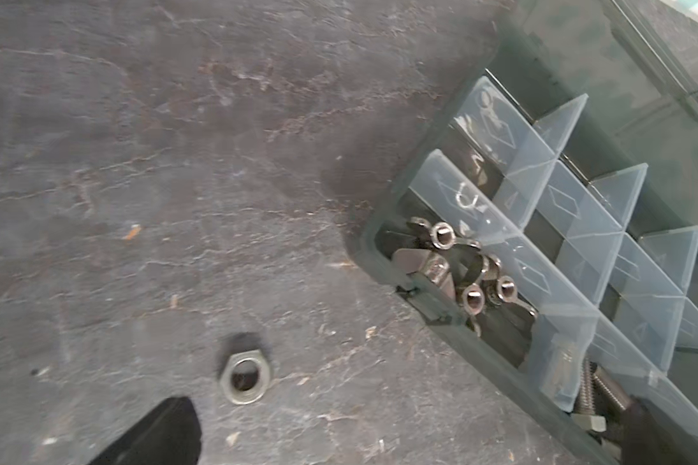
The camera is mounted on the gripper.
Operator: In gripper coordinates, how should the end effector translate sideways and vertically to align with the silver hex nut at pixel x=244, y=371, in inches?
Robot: left 3.3 and down 3.9
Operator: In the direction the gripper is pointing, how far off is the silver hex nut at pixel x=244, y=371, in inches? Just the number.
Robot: 4.0
